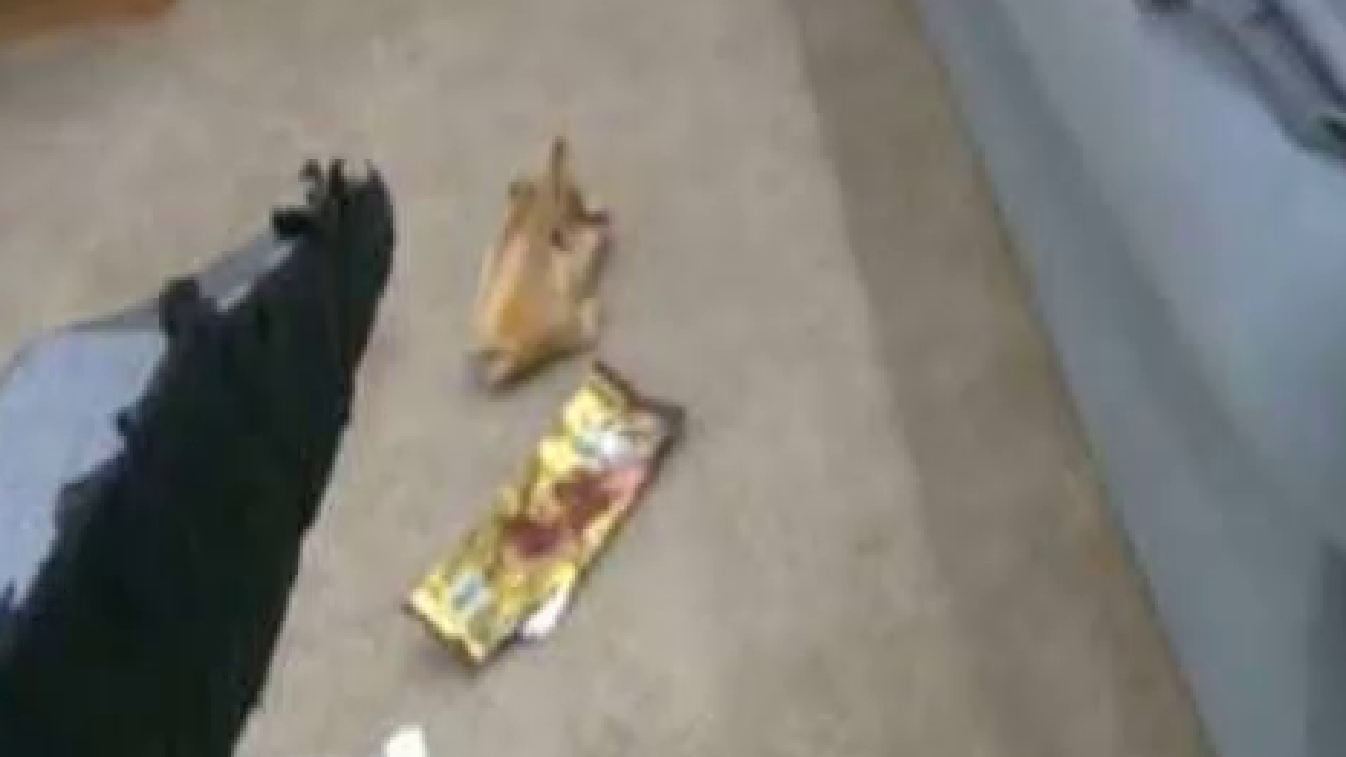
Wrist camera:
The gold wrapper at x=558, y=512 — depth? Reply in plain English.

That's 89.1 centimeters.

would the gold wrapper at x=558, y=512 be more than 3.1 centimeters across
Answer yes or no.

yes

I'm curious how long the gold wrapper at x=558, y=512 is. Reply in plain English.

My estimate is 19.7 centimeters.

